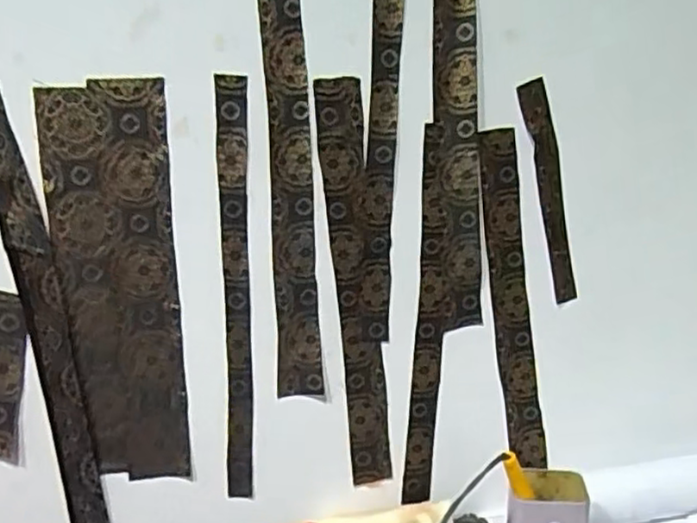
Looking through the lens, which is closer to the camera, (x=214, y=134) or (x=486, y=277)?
(x=214, y=134)

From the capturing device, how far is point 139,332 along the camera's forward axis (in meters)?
0.685

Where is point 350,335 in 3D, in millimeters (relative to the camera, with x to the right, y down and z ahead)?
(2, 81, 744)

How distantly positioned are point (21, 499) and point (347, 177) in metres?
0.475

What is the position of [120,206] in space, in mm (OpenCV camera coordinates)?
(-222, -53, 663)

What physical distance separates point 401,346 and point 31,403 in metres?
0.387

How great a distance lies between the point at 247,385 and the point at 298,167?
0.238 meters

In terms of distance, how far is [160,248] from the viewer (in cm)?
67.4

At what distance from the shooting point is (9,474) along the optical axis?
0.696 metres

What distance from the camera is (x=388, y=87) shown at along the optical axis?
0.696 metres

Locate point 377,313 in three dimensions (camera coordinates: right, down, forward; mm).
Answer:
(32, 57, 743)

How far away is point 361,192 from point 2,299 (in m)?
0.367

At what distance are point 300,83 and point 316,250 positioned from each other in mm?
169

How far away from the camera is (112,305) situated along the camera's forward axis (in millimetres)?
673

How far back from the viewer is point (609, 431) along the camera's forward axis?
86.6cm

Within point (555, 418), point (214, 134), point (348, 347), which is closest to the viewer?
point (214, 134)

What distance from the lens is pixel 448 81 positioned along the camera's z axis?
2.303ft

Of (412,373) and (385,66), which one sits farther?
(412,373)

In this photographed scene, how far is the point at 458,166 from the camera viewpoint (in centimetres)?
72.3

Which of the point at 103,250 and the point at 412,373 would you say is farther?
the point at 412,373

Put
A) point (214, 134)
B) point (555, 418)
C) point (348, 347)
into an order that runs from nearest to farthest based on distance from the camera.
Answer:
point (214, 134), point (348, 347), point (555, 418)

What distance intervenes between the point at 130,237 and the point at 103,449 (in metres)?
0.224

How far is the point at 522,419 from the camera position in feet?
2.673
